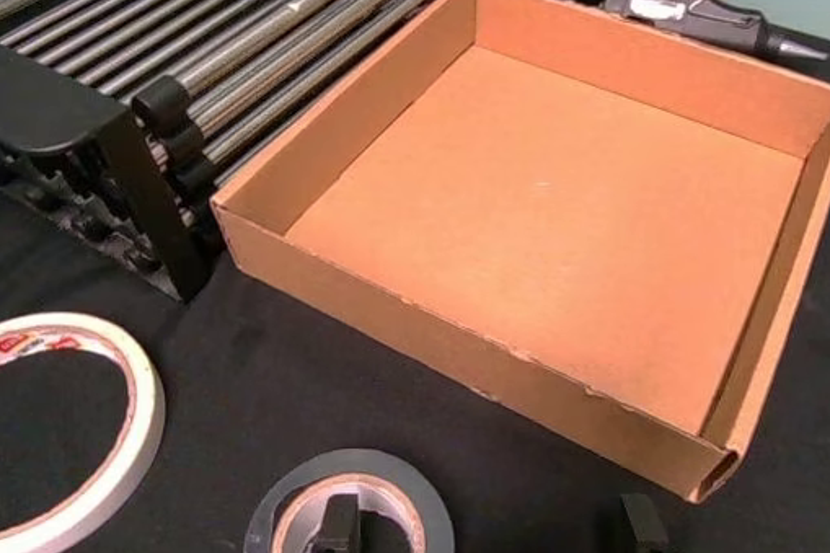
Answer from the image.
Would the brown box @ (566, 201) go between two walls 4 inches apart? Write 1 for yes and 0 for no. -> 0
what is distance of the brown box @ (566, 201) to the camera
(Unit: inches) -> 11.5 inches
